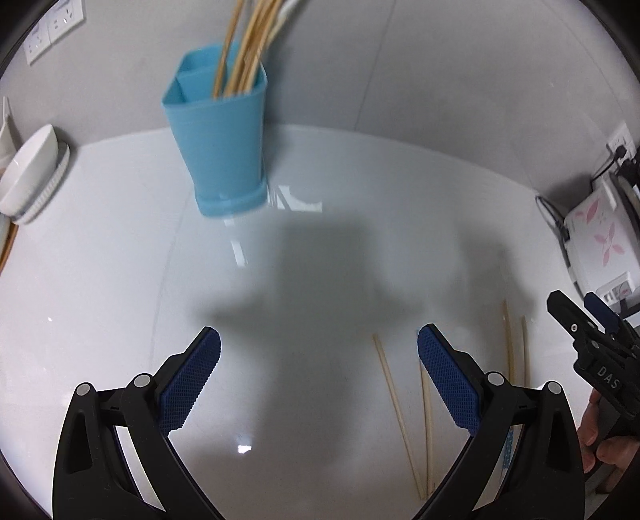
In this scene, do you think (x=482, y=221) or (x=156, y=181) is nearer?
(x=156, y=181)

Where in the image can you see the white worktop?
(101, 280)

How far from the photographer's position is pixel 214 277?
21.9cm

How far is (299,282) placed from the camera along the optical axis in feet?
0.760

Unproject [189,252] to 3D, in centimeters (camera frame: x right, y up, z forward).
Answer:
(-13.6, 1.0, 22.4)

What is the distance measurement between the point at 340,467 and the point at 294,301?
0.170 meters

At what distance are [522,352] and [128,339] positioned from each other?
486 mm

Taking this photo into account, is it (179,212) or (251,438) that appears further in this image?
(179,212)

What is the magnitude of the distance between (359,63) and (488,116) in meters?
0.227

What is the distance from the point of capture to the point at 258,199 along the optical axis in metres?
0.256

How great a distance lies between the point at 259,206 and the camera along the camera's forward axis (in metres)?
0.258

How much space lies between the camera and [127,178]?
0.805ft

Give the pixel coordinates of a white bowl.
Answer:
(28,173)

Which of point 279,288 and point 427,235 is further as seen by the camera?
point 427,235

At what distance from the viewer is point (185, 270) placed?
21.6cm

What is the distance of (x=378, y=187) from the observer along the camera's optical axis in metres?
0.300

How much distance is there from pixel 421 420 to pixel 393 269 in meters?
0.166

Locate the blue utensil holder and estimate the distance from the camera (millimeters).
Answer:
(220, 136), 165 millimeters

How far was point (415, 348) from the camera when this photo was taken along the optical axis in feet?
0.732

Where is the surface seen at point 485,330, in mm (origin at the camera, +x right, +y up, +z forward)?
(203, -85, 244)
